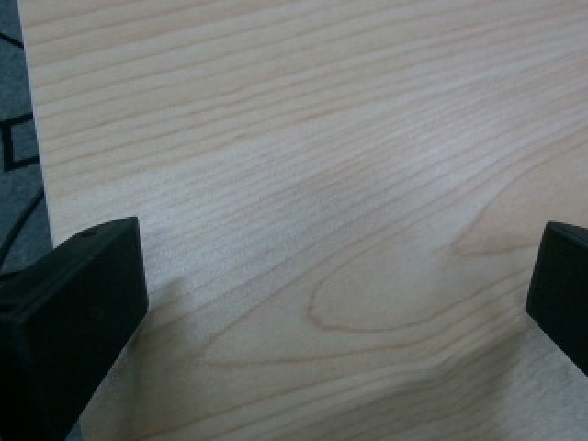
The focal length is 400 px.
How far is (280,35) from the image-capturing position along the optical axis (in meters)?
0.145

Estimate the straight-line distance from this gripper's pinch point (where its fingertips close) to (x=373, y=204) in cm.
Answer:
1.7

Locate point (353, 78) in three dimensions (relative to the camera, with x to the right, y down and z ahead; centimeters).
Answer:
(2.0, -4.9, 13.6)

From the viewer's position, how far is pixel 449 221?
113 millimetres

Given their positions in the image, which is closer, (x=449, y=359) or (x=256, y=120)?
(x=449, y=359)

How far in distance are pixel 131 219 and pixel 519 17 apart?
0.514 ft

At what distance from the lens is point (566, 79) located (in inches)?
5.35

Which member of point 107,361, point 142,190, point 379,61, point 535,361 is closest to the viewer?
point 107,361

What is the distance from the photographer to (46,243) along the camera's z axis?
78.4 centimetres

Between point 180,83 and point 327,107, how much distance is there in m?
0.050

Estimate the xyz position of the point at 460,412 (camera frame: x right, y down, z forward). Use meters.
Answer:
(0.039, 0.045, 0.092)

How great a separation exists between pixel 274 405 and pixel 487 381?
51 mm

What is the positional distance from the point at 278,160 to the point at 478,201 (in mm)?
60

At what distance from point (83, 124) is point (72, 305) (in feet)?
0.272

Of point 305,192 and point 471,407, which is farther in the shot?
point 305,192

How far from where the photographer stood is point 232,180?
0.119 metres

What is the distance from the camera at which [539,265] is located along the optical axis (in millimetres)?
84

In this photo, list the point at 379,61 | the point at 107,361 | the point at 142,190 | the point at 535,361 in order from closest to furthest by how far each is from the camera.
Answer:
the point at 107,361, the point at 535,361, the point at 142,190, the point at 379,61

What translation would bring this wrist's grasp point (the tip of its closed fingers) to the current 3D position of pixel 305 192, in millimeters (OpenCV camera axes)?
(-8, -16, 4)

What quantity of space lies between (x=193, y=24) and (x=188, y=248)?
8.9 cm

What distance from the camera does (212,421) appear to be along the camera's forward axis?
91mm

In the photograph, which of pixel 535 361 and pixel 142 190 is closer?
pixel 535 361

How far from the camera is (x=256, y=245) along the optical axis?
0.360 ft

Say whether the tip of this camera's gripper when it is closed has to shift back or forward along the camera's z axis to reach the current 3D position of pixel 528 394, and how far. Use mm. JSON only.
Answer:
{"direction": "back", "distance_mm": 20}

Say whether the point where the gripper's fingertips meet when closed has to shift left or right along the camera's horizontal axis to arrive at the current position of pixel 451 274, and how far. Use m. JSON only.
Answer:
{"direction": "right", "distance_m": 0.031}

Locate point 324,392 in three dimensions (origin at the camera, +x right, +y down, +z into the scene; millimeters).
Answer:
(7, 41, 94)

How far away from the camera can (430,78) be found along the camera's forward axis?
13.6cm
